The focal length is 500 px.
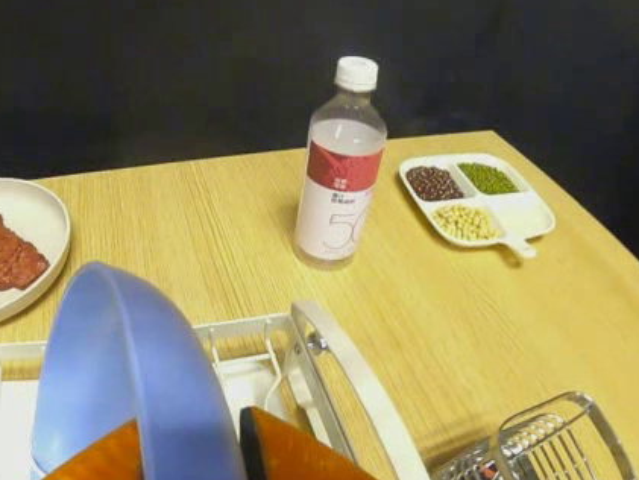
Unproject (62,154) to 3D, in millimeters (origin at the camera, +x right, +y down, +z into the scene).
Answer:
(-320, -124, 557)

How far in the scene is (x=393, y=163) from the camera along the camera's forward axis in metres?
0.595

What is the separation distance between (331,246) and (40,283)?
236 mm

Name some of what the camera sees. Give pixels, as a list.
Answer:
- small wire basket (548, 473)
- water bottle (342, 169)
- blue plate (138, 404)

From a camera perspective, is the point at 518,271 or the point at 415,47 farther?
the point at 415,47

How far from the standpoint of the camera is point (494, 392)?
13.49 inches

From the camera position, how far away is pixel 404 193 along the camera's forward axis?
543mm

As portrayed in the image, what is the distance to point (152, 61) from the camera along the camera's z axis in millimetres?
513

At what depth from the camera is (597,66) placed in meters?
0.734

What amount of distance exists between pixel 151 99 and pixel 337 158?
313 millimetres

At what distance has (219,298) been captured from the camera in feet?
1.273

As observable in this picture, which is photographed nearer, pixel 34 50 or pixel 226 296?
pixel 226 296

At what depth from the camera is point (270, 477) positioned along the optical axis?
0.103 m

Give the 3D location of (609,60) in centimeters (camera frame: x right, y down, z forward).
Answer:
(54.9, -34.4, 72.9)

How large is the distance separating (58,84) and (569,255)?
2.005 feet

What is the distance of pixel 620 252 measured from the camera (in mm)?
501

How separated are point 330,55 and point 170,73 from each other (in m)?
0.200

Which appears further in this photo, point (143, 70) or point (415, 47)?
point (415, 47)
